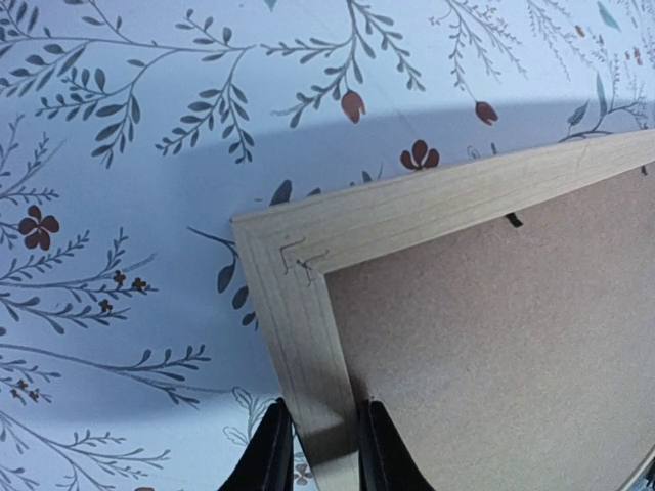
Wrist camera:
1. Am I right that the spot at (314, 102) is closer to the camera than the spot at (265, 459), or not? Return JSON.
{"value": false}
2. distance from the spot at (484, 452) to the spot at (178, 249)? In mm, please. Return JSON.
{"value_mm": 148}
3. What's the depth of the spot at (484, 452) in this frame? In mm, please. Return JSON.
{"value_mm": 123}
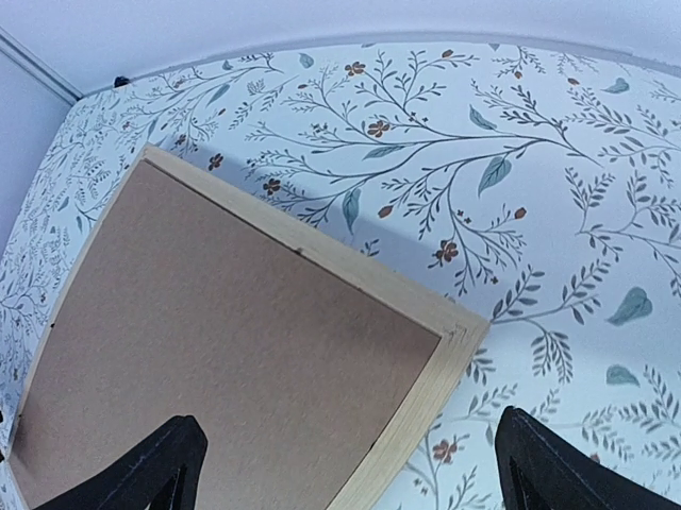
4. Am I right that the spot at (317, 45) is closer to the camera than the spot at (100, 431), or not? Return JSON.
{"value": false}
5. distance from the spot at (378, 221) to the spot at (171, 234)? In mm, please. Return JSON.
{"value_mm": 155}
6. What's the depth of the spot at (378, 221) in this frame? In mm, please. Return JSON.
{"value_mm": 227}
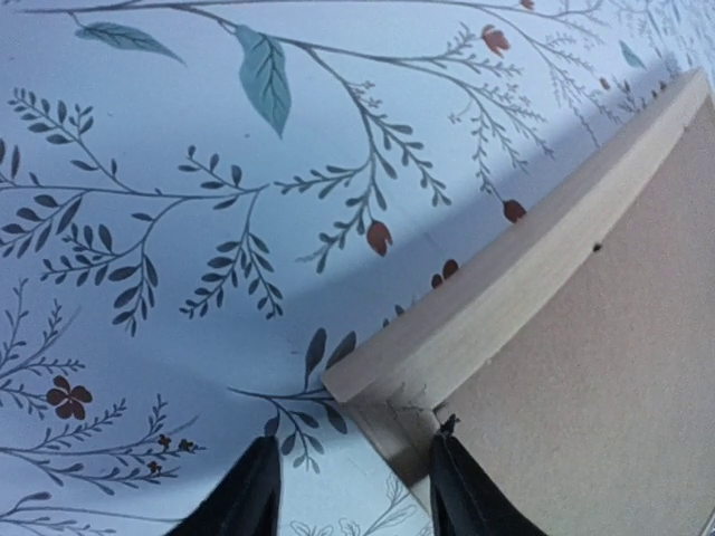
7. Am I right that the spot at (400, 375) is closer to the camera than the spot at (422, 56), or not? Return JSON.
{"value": true}
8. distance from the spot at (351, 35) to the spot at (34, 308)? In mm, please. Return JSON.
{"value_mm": 132}
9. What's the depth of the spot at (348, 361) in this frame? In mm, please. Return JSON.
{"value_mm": 108}
